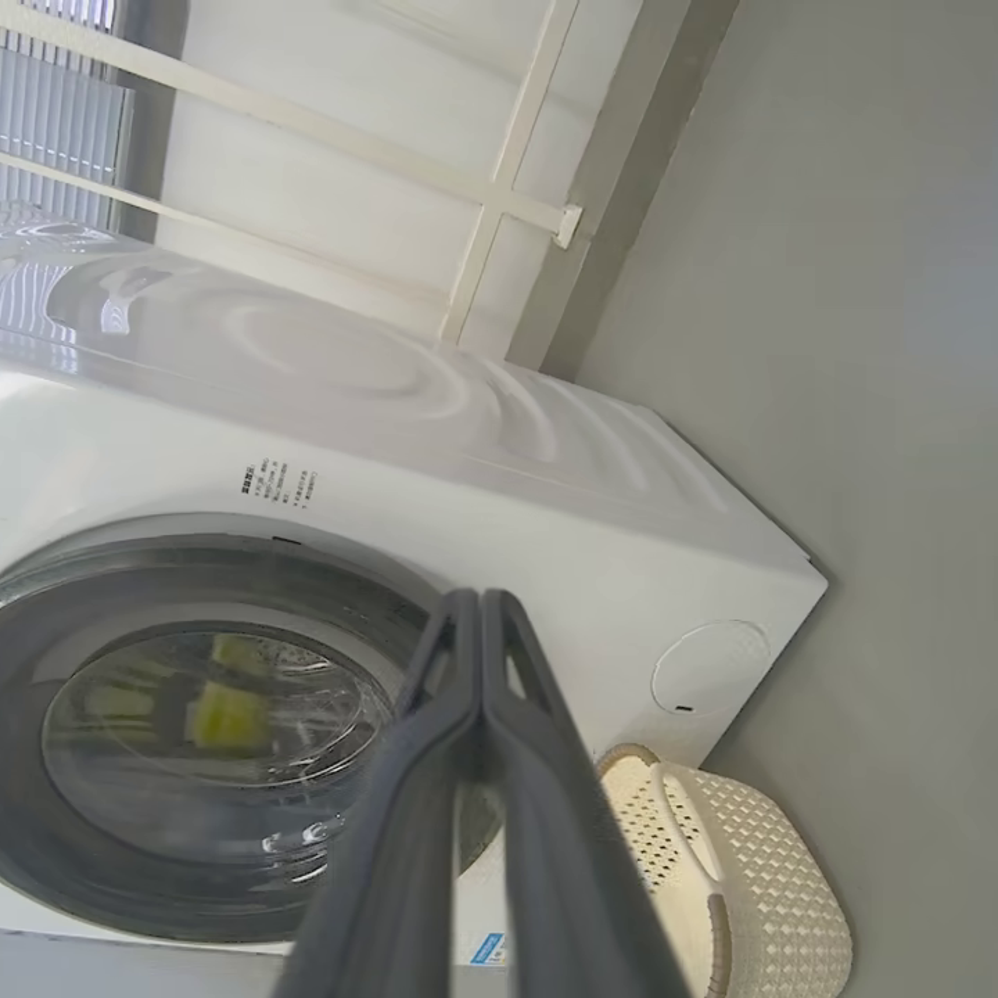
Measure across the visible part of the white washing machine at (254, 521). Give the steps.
True size ~ 61.9 cm
Edge pixels: (217, 944), (275, 288)
Size in the image = sqrt((275 - 217)**2 + (944 - 288)**2) = 659 px
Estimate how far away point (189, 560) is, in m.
0.430
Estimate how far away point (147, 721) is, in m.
0.556
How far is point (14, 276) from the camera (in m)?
0.503
